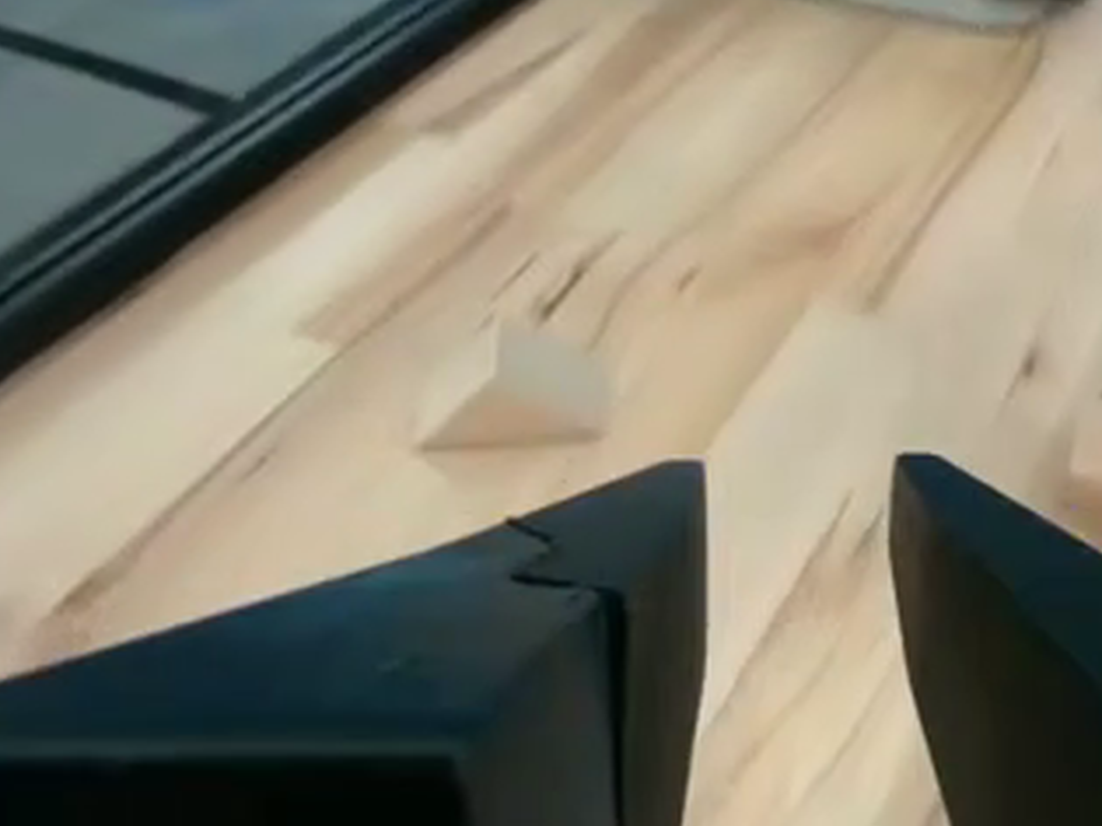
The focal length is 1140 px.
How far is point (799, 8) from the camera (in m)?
0.54
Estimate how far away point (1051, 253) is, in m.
0.39
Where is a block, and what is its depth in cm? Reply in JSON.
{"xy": [519, 390], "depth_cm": 33.2}
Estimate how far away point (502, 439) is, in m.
0.34
